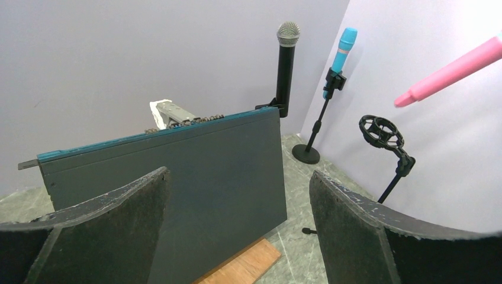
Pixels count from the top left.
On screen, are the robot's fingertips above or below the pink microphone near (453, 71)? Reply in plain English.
In the picture, the robot's fingertips are below the pink microphone near (453, 71).
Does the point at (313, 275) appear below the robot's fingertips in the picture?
Yes.
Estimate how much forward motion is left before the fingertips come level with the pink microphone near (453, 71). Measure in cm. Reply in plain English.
27.0 centimetres along the approach axis.
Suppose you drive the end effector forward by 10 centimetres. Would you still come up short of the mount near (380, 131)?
yes
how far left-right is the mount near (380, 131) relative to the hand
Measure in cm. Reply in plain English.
Approximately 26.3 centimetres to the right.
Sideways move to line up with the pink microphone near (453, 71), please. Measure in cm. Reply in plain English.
From here, 33.1 centimetres to the right.
